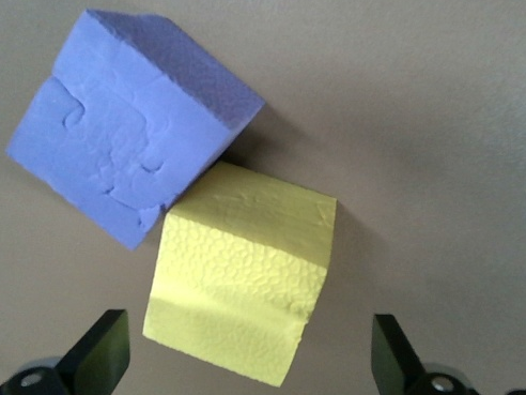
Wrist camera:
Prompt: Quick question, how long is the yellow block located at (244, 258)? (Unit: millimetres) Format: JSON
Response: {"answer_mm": 82}

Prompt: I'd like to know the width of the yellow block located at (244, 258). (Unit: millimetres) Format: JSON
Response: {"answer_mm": 58}

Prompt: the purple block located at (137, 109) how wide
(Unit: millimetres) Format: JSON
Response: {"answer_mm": 58}

